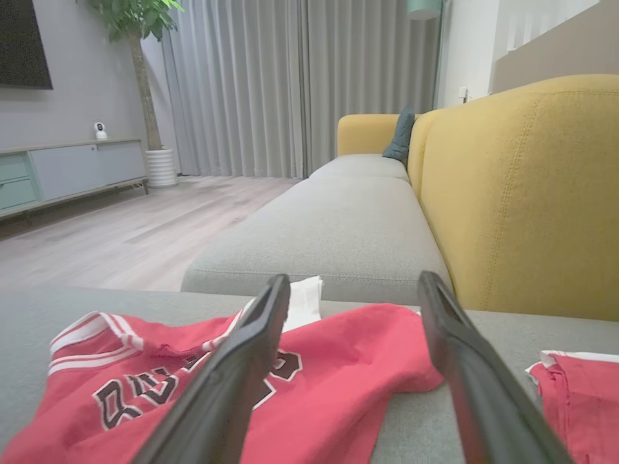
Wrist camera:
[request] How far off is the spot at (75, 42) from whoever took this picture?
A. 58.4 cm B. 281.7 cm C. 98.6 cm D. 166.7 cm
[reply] B
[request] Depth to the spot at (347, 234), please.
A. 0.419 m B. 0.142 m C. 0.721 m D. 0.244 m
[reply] C
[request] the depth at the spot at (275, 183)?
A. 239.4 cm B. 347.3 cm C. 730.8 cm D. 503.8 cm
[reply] B
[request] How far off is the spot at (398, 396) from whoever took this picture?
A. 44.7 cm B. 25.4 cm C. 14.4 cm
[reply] B
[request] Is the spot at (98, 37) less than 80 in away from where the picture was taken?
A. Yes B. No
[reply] B
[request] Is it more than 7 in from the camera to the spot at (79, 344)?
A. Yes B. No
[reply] A
